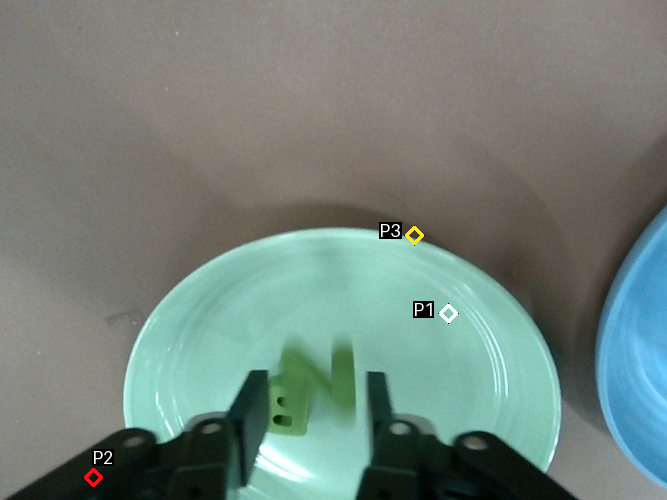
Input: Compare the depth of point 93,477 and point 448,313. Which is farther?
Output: point 448,313
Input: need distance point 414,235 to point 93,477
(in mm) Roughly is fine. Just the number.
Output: 141
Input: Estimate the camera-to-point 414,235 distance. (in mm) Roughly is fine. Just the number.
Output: 187
